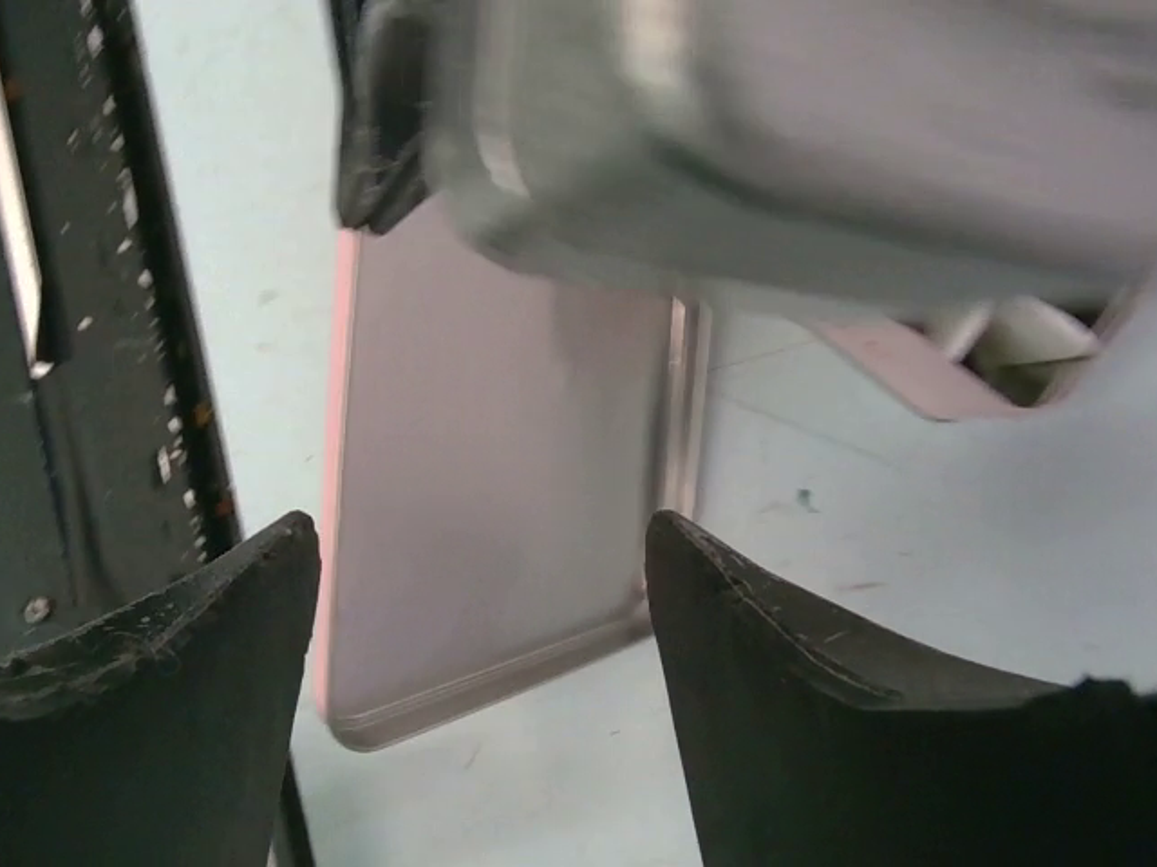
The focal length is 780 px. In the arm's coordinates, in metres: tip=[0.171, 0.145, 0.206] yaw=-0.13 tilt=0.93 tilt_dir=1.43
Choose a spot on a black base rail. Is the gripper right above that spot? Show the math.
Black base rail: pixel (96, 360)
Where the gripper would land: (477, 504)
Error right in the picture ≈ -0.169 m
Error up in the picture ≈ 0.062 m
Picture right, in the arm's axes = (cos(yaw), sin(yaw)) = (cos(-0.13), sin(-0.13)) = (0.992, -0.130)
Picture up, in the arm's axes = (-sin(yaw), cos(yaw)) = (0.130, 0.992)
Move = error right × picture right + error up × picture up = -0.169 × (0.992, -0.130) + 0.062 × (0.130, 0.992) = (-0.160, 0.083) m
New position = tip + move = (0.171, 0.145) + (-0.160, 0.083) = (0.011, 0.228) m
Distance to move = √((-0.160)² + 0.083²) = 0.180 m
Lined up (within 0.02 m)? 0.180 ≥ 0.02, so no
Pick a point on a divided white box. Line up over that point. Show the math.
Divided white box: pixel (1002, 344)
Where the gripper would land: (477, 504)
Error right in the picture ≈ 0.233 m
Error up in the picture ≈ 0.065 m
Picture right, in the arm's axes = (cos(yaw), sin(yaw)) = (cos(-0.13), sin(-0.13)) = (0.992, -0.130)
Picture up, in the arm's axes = (-sin(yaw), cos(yaw)) = (0.130, 0.992)
Move = error right × picture right + error up × picture up = 0.233 × (0.992, -0.130) + 0.065 × (0.130, 0.992) = (0.240, 0.034) m
New position = tip + move = (0.171, 0.145) + (0.240, 0.034) = (0.411, 0.179) m
Distance to move = √(0.240² + 0.034²) = 0.242 m
Lined up already (within 0.02 m)? 0.242 ≥ 0.02, so no
